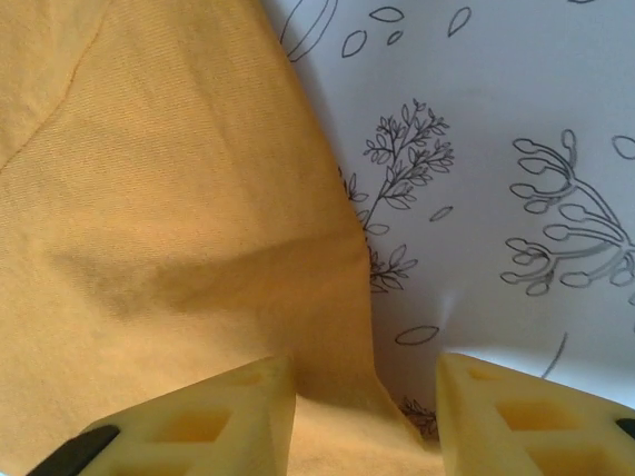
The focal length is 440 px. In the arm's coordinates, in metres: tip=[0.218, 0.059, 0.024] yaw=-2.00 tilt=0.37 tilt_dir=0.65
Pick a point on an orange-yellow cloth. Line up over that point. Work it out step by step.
Orange-yellow cloth: pixel (181, 241)
Going straight down, the gripper lands at: (376, 351)
Error right in the image ≈ -0.053 m
Error up in the image ≈ 0.021 m
Image right, in the arm's axes = (cos(yaw), sin(yaw)) = (cos(-2.00), sin(-2.00)) = (-0.416, -0.909)
Image up, in the arm's axes = (-sin(yaw), cos(yaw)) = (0.909, -0.416)
Move = error right × image right + error up × image up = -0.053 × (-0.416, -0.909) + 0.021 × (0.909, -0.416) = (0.041, 0.039) m
Goal = tip + move = (0.218, 0.059) + (0.041, 0.039) = (0.259, 0.098) m
Distance to move = √(0.041² + 0.039²) = 0.057 m
Lined up to begin with (within 0.02 m)? 0.057 ≥ 0.02, so no
